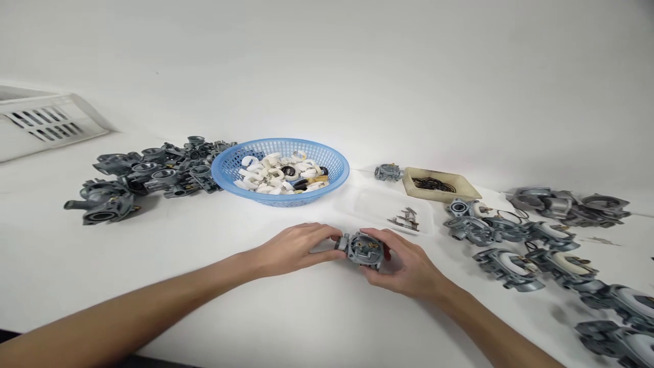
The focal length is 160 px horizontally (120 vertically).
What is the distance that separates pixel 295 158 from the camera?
46.5cm

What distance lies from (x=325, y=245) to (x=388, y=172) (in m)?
0.309

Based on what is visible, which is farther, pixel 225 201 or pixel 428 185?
pixel 428 185

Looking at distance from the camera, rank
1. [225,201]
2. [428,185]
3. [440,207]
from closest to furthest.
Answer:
[225,201], [440,207], [428,185]

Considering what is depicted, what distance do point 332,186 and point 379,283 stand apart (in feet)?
0.645

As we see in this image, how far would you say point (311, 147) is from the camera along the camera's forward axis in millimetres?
447

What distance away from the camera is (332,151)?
1.370 ft

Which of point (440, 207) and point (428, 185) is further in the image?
point (428, 185)

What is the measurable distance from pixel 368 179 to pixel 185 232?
17.65 inches

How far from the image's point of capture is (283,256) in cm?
21.5

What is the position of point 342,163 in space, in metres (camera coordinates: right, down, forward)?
(0.039, -0.061, 0.375)

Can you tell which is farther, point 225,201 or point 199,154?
point 199,154

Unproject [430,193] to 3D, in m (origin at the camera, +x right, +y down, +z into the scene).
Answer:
(0.268, 0.035, 0.408)

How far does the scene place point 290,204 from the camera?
327mm

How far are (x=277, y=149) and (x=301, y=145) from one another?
0.222 feet

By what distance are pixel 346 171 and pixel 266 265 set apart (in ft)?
0.835

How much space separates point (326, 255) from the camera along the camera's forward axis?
0.230 m

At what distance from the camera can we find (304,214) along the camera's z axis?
35.1 cm

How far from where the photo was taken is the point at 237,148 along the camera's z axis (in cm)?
37.2

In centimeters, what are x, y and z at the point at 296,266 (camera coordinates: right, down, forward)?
(-4.2, 15.3, 22.2)

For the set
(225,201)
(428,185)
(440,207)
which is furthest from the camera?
(428,185)

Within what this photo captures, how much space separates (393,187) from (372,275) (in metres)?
0.321

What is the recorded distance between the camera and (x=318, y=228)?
0.818ft
